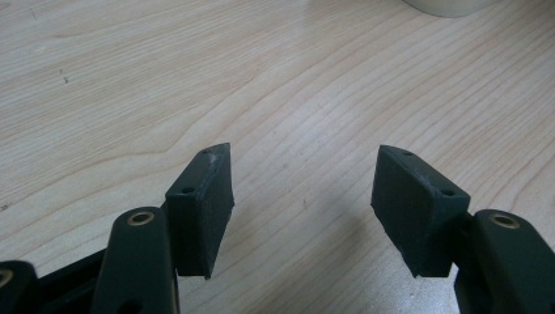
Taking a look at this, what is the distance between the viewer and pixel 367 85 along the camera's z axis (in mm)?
151

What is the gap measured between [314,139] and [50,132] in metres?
0.126

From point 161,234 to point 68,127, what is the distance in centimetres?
11.2

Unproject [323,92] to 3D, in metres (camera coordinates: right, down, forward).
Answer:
(0.024, -0.034, 0.148)

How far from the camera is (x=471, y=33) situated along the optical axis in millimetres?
171

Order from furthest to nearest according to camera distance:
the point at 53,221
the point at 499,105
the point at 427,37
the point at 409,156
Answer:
the point at 427,37 → the point at 499,105 → the point at 53,221 → the point at 409,156

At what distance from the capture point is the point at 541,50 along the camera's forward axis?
164 mm

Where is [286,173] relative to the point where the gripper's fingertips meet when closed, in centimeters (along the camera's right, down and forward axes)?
(-0.6, 0.0, 1.2)

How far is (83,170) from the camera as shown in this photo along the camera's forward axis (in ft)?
0.411

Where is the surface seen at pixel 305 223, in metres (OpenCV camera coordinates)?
(0.011, 0.027, 0.115)

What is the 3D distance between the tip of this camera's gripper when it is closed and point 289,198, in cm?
1.3

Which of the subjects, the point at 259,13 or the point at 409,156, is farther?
the point at 259,13

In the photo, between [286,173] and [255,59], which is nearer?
[286,173]

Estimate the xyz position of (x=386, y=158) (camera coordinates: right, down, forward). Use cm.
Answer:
(3.5, 0.1, 9.0)

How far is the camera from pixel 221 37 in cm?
16.8

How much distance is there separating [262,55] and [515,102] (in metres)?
0.135

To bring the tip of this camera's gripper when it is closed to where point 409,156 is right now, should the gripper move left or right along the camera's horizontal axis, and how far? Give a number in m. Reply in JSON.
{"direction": "right", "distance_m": 0.031}

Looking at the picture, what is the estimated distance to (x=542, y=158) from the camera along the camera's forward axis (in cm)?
12.9

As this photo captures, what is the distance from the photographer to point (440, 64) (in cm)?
15.8

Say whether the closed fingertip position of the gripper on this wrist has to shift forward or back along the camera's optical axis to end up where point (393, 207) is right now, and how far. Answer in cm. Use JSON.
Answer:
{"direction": "back", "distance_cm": 2.7}

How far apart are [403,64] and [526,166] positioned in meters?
0.077

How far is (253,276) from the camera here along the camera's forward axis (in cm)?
10.5

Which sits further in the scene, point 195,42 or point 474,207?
point 195,42

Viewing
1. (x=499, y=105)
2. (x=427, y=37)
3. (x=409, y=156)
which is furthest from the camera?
(x=427, y=37)

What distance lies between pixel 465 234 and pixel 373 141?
2.80 inches

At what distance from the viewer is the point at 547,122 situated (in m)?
0.139

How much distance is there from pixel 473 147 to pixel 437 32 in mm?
81
